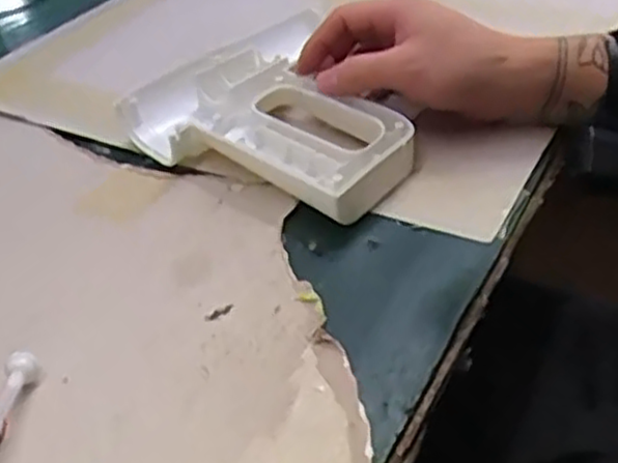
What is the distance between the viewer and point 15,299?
1.327 ft

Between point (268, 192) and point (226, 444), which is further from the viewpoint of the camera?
point (268, 192)

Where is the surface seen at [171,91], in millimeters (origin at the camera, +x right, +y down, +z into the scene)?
(-92, -94, 524)

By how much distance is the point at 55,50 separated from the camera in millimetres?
646

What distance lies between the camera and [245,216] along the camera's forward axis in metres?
0.444

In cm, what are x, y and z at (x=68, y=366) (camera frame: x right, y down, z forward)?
(-10.9, 6.1, 35.6)

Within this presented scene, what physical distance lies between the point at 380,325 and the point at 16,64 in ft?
1.361

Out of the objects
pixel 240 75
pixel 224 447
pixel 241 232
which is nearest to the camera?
pixel 224 447

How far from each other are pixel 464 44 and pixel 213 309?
0.211 metres

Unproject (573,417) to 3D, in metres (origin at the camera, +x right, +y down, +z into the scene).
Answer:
(0.145, 0.102, 0.429)

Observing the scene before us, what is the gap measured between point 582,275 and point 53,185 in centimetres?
43.2

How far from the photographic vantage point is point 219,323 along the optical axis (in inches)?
14.69

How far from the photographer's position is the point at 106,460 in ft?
1.032

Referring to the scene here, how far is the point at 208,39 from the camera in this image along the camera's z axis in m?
0.745

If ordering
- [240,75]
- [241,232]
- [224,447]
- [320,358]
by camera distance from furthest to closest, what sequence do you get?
1. [240,75]
2. [241,232]
3. [320,358]
4. [224,447]

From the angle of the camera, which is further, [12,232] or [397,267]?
[12,232]

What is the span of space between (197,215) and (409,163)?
12.6 centimetres

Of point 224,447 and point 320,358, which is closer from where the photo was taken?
point 224,447

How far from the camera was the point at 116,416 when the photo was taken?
332 millimetres

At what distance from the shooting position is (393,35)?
1.566 feet

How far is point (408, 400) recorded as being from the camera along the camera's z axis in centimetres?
32.6

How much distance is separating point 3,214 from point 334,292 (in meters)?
0.219

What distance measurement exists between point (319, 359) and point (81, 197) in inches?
8.07
